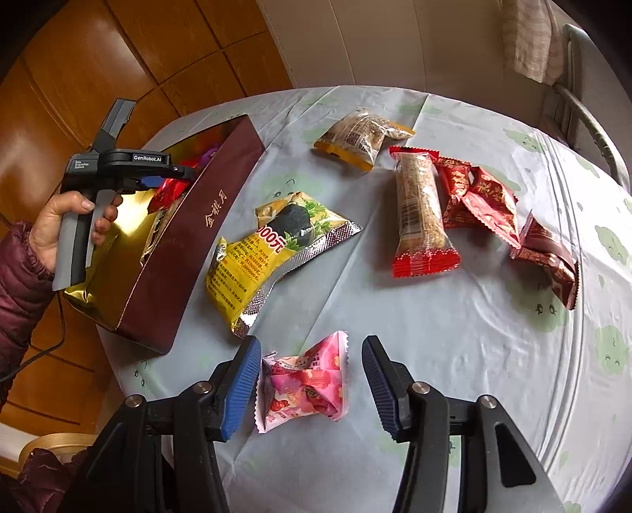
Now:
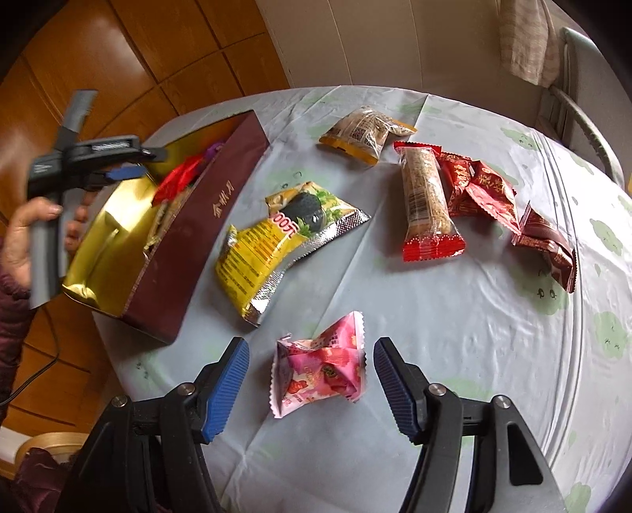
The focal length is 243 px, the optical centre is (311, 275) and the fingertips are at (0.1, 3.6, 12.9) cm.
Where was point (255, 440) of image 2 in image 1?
[243, 451]
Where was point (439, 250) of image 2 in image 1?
[431, 265]
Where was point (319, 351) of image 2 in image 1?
[300, 372]
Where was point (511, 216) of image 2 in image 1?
[510, 227]
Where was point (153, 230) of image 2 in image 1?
[149, 239]
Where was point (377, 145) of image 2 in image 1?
[372, 150]
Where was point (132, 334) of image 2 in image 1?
[129, 343]
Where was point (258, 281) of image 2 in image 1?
[245, 297]
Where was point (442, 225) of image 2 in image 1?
[435, 239]
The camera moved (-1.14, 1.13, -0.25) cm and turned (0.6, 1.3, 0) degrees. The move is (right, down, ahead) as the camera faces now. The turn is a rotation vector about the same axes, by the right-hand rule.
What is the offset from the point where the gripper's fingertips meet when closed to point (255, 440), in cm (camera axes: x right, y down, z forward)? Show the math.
Match in image 1: (243, 451)
Lens distortion: too large to triangulate
Depth by eye ≈ 11.8 cm
Right of the camera ≈ -3.3 cm
Down from the camera ≈ 9.9 cm
Offset = (right, down, depth) - fingertips = (-3.3, 9.9, 11.8) - (0.1, 3.6, 12.9) = (-3.4, 6.3, -1.1) cm
Is that point where the fingertips would close? no
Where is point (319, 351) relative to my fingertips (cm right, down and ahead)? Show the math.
Match in image 1: (300, 372)
Lens distortion: small
Corrected for the turn = (300, 372) rotated by (-0.6, -1.3, 0) degrees = (294, 375)
Disparity in x = 294 - 319 = -25 px
Pixels from centre = 294 - 311 = -17 px
Depth = (focal length · move right - pixels from centre · move ahead) / disparity = (243 · (-1.14) - (-17) · (-0.25)) / (-25) = (-277.02 - 4.25) / (-25) = -281.27 / (-25) = 11.3 cm
Right of the camera = (x - centre x) · depth / focal length = (319 - 311) · 11.3 / 243 = 0.4 cm
Down from the camera = (y - centre y) · depth / focal length = (351 - 275) · 11.3 / 243 = 3.5 cm
Offset = (right, down, depth) - fingertips = (0.4, 3.5, 11.3) - (0.1, 3.6, 12.9) = (0.3, -0.1, -1.6) cm
Is that point where the fingertips would close? yes
